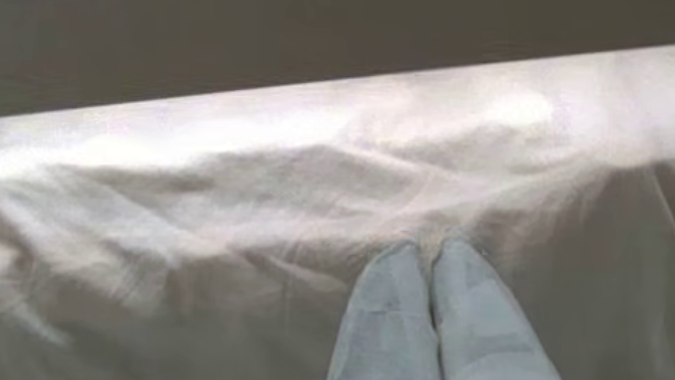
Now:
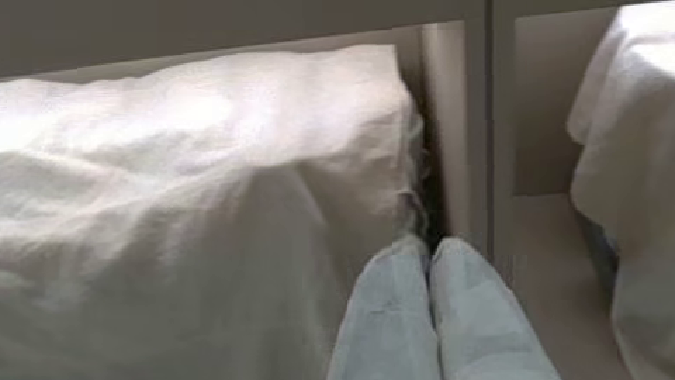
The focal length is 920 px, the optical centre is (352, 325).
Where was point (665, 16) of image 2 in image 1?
out of view
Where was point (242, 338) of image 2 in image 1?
[575, 349]
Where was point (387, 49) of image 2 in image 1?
out of view
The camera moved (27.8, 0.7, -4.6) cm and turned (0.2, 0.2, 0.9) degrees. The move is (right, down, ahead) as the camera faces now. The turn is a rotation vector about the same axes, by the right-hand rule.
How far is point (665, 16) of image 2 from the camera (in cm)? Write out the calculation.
Match in image 1: out of view, so can't triangulate
Estimated depth ≈ 80.0 cm
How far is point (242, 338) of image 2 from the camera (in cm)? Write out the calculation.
Match in image 1: (575, 349)
Lens distortion: small
Corrected for the turn = (575, 349) rotated by (-0.2, -0.2, -0.9) degrees = (572, 349)
Disparity in x = 572 - 242 = 330 px
Pixels from centre = 572 - 352 = 220 px
Depth = (focal length × move right - pixels from centre × move ahead) / disparity = (920 × 27.8 - 220 × (-4.6)) / 330 = (25576 - (-1012)) / 330 = 26588 / 330 = 80.6 cm
